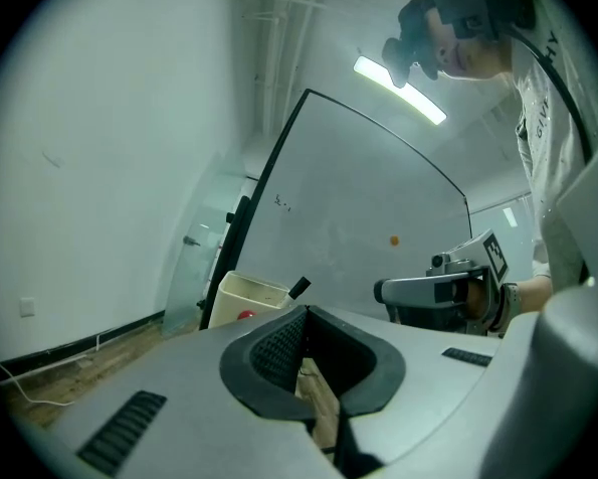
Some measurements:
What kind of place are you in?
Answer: An indoor room with white walls
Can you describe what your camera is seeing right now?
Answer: I see a wide, fisheye view of a white-walled room with a large whiteboard, a bright ceiling light and a cream-coloured container with something red by it. On the right, a person wearing a head-mounted device and a light top has a hand at a gripper-like device with a black-and-white square marking. Pale gripper parts with black pads fill the bottom of the view.
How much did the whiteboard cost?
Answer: I can't tell its price from this view.
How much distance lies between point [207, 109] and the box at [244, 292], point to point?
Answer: 218.9 centimetres
